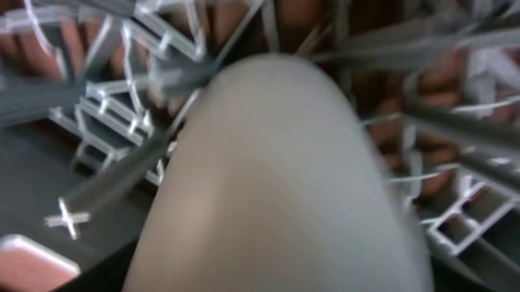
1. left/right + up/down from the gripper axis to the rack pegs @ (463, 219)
13.9 cm right / 5.2 cm down
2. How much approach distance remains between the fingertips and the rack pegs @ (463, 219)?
approximately 6.8 cm
